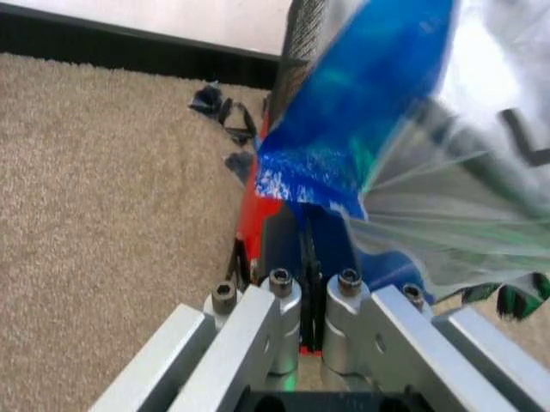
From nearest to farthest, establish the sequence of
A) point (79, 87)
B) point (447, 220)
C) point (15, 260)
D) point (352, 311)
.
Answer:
point (352, 311) < point (447, 220) < point (15, 260) < point (79, 87)

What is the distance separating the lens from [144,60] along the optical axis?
40.2 cm

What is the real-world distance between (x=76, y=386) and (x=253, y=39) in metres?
0.397

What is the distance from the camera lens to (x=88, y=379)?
0.251 metres

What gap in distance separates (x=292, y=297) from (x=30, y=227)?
0.319 m

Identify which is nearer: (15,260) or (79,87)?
(15,260)

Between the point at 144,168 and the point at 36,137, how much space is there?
0.389 ft

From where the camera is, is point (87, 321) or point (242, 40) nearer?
point (87, 321)

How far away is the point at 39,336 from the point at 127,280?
7.9 centimetres

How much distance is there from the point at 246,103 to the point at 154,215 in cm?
21.3

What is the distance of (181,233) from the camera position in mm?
336

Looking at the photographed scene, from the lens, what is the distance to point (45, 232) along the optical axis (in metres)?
0.286

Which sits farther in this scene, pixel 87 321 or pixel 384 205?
pixel 87 321

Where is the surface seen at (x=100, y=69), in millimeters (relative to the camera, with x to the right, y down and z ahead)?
(-245, -147, 389)

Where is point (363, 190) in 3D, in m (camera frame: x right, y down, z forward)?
(0.036, -0.006, 0.115)

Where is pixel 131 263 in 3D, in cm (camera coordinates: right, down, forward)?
(-15.8, 4.4, 30.5)

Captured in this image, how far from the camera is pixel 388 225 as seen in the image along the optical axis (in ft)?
0.404

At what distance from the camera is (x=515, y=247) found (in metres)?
0.120

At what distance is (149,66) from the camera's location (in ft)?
1.344

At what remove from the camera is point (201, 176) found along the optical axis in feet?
1.240

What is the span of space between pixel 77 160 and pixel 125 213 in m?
0.075

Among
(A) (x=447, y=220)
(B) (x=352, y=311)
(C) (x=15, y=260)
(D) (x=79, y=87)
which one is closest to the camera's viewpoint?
(B) (x=352, y=311)

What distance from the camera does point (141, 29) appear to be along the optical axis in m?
0.384
